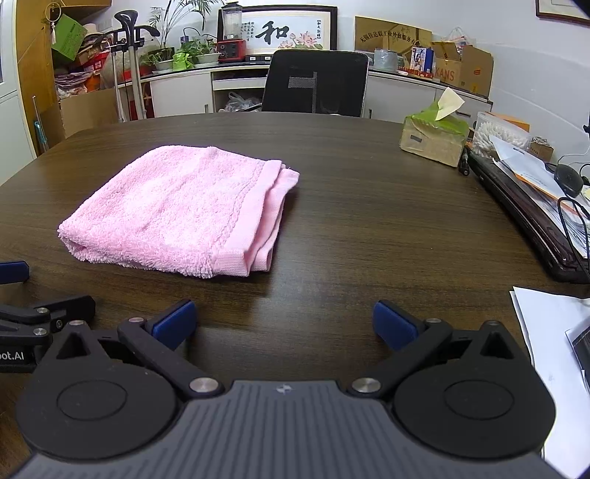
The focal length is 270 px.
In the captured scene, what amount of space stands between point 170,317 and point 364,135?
40.5cm

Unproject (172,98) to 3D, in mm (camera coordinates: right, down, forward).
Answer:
(-663, -832, 1340)

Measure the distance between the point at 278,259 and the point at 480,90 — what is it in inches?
68.96

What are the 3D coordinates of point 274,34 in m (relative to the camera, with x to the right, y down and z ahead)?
(-0.080, -1.418, 1.496)

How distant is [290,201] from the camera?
0.24 m

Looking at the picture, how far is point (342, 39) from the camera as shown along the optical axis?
4.873 ft

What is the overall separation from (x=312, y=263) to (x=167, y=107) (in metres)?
1.61

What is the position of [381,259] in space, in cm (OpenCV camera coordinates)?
(6.6, 1.3, 18.5)

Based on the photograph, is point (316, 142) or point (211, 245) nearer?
point (211, 245)

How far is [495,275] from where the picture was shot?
6.66 inches

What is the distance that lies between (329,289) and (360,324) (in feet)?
0.10

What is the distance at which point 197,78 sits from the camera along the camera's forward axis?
126.8 centimetres

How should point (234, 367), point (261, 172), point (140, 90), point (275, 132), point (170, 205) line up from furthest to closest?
point (140, 90), point (275, 132), point (261, 172), point (170, 205), point (234, 367)

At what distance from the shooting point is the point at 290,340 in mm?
138

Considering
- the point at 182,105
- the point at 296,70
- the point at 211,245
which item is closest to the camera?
the point at 211,245

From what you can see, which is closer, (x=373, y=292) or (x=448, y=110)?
(x=373, y=292)

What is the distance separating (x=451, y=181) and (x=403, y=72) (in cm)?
138.3

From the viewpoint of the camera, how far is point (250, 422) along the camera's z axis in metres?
0.05

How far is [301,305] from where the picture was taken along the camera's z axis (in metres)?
0.16

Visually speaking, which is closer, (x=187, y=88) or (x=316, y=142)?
(x=316, y=142)

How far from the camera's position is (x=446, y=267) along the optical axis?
0.18 m

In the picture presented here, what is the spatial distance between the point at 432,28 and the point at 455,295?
2.12 meters

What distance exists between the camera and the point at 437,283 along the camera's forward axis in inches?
6.54
